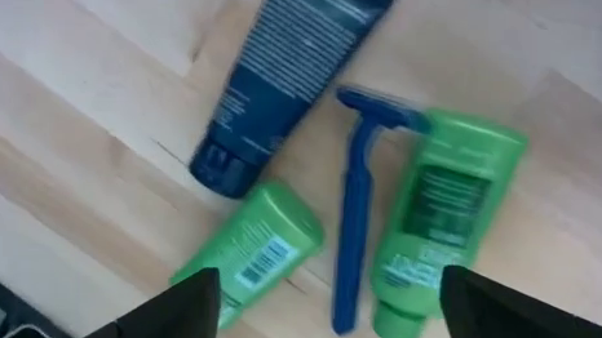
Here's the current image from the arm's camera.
**Question:** State whether the green tube at (459, 173) appears to the right or left of the fingertips in the image.
[A] right
[B] left
**Answer:** [A] right

**Question:** To put the green tube at (459, 173) where the dark tube at (311, 27) is, should it go right or left in the photo?
[A] left
[B] right
**Answer:** [A] left

**Question:** Will the fingertips stop short of the dark tube at (311, 27) if the gripper is pushed forward 0.04 metres?
[A] Yes
[B] No
**Answer:** [A] Yes

**Question:** So the gripper's too far from the dark tube at (311, 27) — which way should it move in the image, up or down?
[A] up
[B] down
**Answer:** [A] up

**Question:** Tell me if the dark tube at (311, 27) is up or down from the green tube at (459, 173) in this photo.
[A] down
[B] up
**Answer:** [B] up

